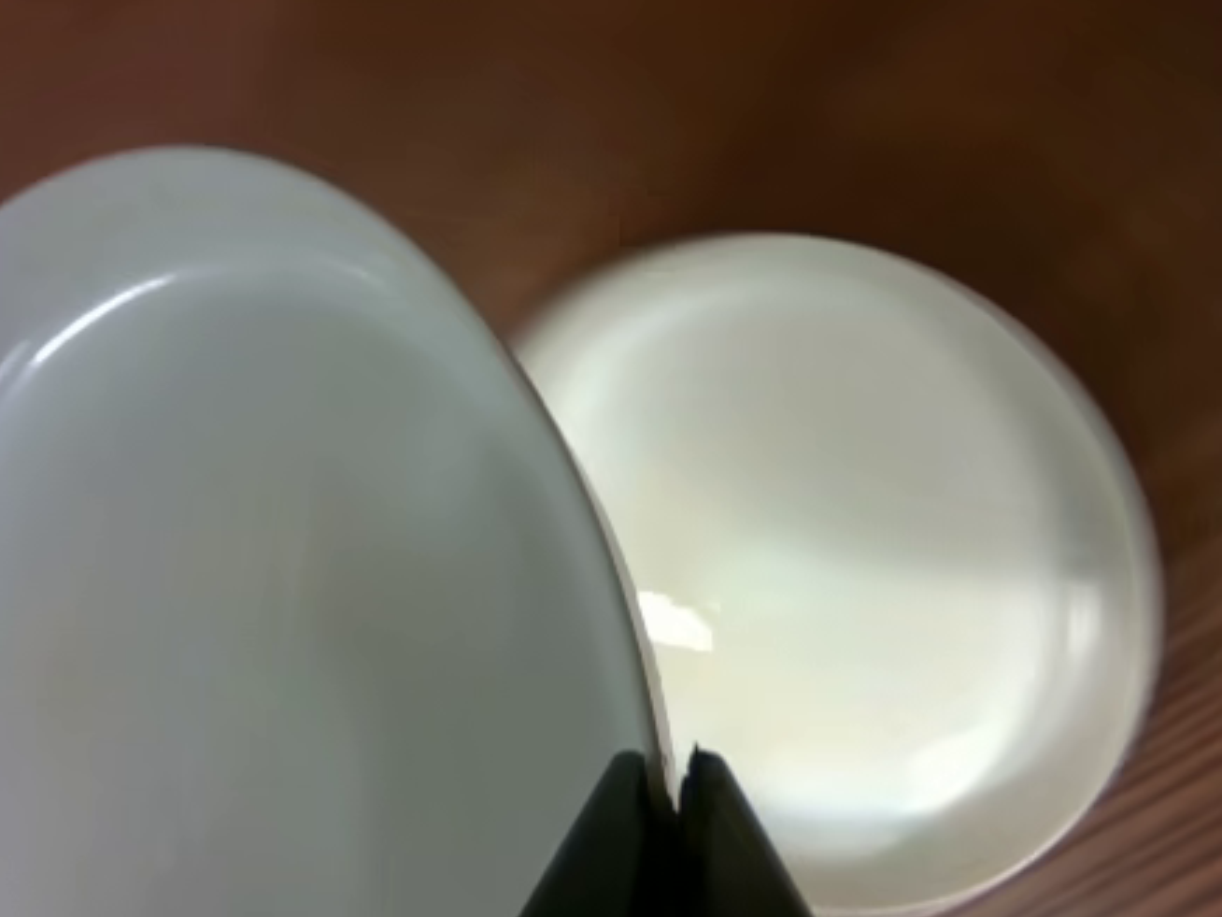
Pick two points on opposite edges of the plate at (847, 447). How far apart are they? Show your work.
True size ≈ 18.5 cm
Edges: (753, 235), (1009, 873)
Size in the image = sqrt((1009 - 753)^2 + (873 - 235)^2) = 687 px
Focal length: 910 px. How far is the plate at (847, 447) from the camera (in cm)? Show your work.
Distance = focal length * true size / size in the image = 910 * 18.5 / 687 = 24.5 cm
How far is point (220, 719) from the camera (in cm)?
12.5
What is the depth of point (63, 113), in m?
0.335
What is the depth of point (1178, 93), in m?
0.203
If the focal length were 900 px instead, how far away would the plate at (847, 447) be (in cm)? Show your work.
Distance = focal length * true size / size in the image = 900 * 18.5 / 687 = 24.2 cm
